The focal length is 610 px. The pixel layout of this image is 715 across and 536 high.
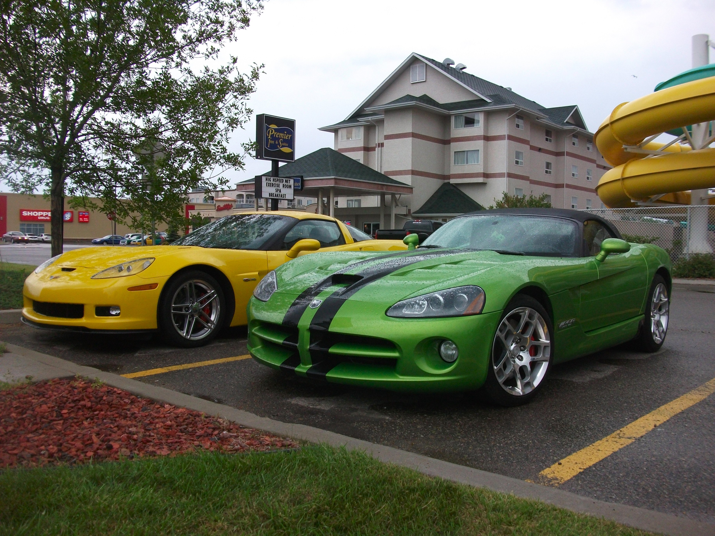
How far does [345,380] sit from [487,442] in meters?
0.87

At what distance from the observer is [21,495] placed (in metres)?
2.08

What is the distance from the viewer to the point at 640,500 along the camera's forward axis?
2.52m

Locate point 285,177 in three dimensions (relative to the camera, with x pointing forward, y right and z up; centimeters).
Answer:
(1477, -176, 222)

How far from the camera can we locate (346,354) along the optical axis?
3.56 m

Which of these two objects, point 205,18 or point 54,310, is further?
point 205,18

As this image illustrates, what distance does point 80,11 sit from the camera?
8.33m

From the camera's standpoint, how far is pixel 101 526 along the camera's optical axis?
193 centimetres

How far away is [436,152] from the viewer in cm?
4144

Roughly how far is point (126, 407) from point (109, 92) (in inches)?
270

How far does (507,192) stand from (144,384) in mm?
38033

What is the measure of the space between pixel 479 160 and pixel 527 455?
38999 millimetres

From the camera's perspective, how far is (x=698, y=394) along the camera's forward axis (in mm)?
4188

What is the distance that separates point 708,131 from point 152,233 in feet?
50.1

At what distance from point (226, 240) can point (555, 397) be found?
364 cm

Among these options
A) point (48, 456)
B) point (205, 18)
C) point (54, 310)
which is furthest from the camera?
point (205, 18)

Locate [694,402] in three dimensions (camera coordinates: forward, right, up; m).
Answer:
(3.99, 2.22, -0.89)

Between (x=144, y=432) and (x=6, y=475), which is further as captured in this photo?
(x=144, y=432)

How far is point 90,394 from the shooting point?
354 centimetres

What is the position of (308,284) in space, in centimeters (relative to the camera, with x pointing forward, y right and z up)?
(414, -34, -12)

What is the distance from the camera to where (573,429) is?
3.44 meters

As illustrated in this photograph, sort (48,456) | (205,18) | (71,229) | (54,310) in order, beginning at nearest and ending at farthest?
1. (48,456)
2. (54,310)
3. (205,18)
4. (71,229)

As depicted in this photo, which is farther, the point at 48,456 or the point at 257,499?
the point at 48,456
